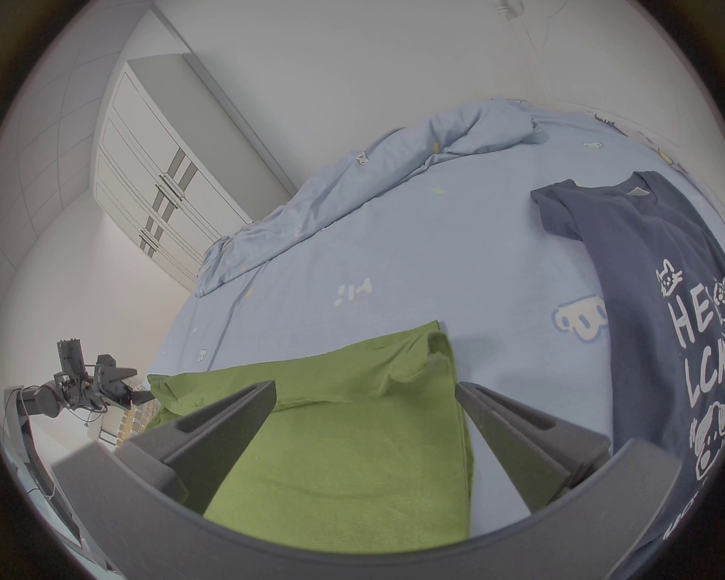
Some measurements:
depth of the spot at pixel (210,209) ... 99 cm
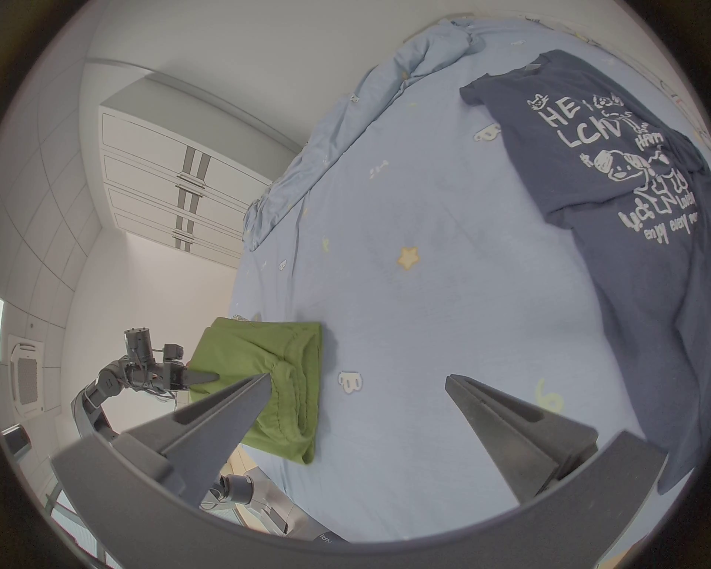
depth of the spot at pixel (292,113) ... 112 cm
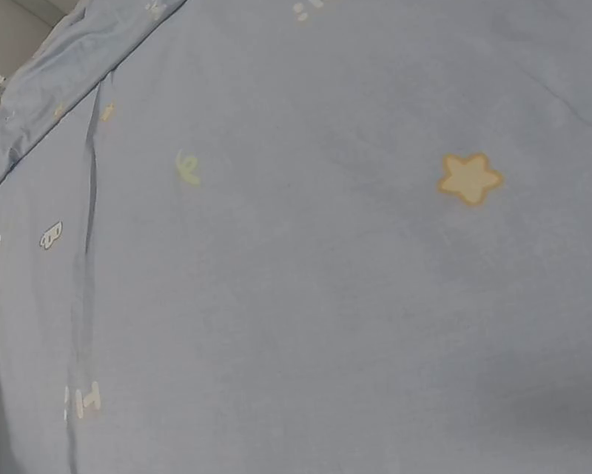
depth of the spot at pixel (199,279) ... 28 cm
